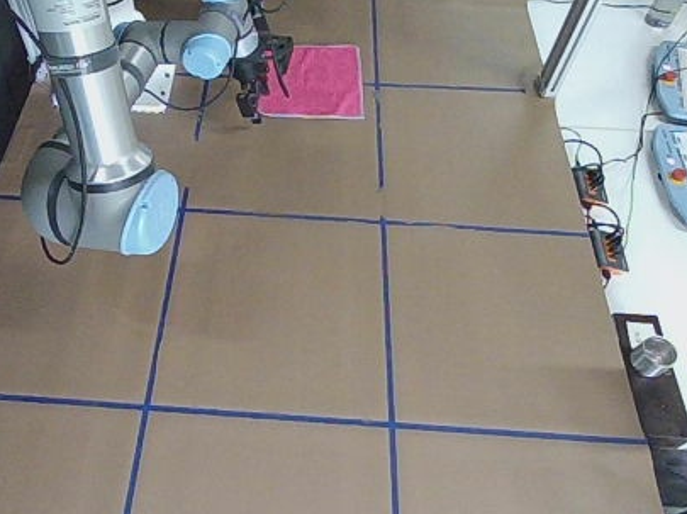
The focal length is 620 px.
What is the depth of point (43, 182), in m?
0.856
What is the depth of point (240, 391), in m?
1.037
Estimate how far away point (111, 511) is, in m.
0.933
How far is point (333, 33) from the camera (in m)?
1.570
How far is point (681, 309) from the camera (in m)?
1.240
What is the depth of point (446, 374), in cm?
105.6
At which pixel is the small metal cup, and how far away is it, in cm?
(652, 357), 107.9 cm
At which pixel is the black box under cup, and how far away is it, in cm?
(662, 413), 105.3 cm
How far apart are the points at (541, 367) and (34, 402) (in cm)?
85.3
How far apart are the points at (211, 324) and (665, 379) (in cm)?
80.2
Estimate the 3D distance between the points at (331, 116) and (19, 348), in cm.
80.3
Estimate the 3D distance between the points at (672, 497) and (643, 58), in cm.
116.9
